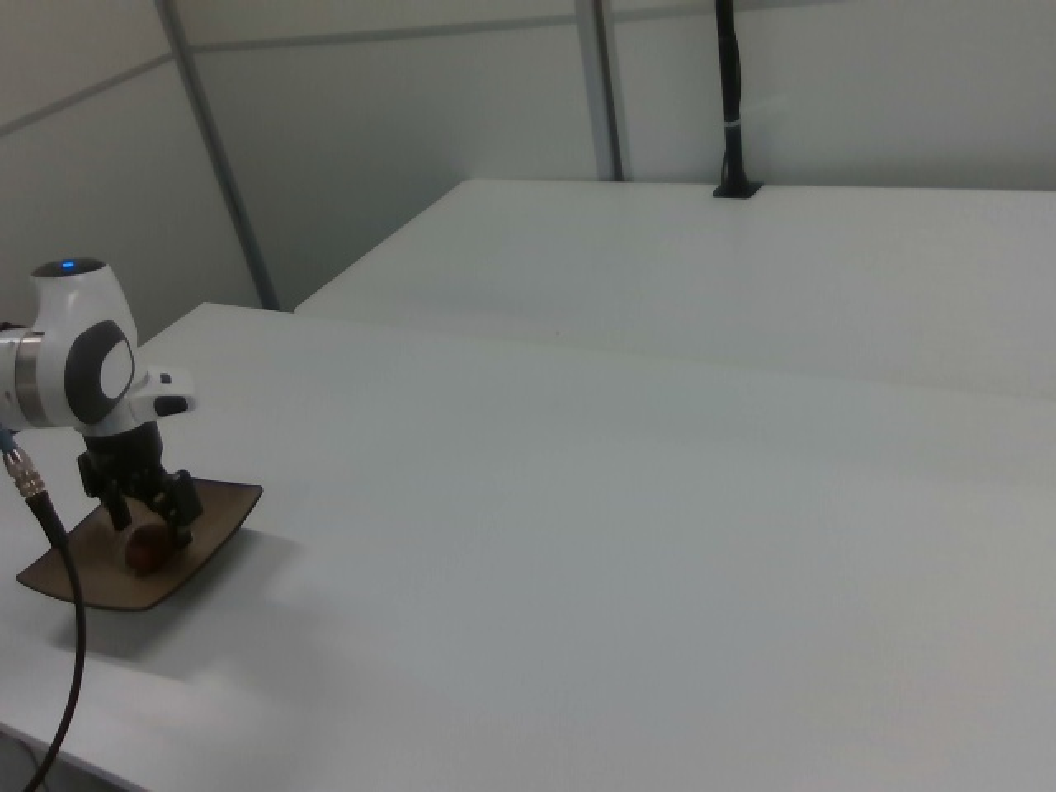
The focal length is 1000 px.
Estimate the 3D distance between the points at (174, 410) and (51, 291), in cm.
18.0
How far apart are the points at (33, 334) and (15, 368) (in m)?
0.039
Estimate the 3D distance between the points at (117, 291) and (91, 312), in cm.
5.2
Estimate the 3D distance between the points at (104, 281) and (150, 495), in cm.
26.1
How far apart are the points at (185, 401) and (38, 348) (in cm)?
18.2
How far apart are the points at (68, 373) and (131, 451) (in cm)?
17.9
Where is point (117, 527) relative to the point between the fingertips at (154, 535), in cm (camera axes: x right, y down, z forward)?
-4.5, -0.9, 0.5
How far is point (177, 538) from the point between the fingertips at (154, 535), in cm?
5.3
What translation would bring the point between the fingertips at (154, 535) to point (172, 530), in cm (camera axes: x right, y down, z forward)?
3.6, -1.1, -4.2
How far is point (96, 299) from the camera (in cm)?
97.7
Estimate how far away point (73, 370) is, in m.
0.917
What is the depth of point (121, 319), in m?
1.013
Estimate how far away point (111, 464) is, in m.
1.077
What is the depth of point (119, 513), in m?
1.181
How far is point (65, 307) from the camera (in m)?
0.951
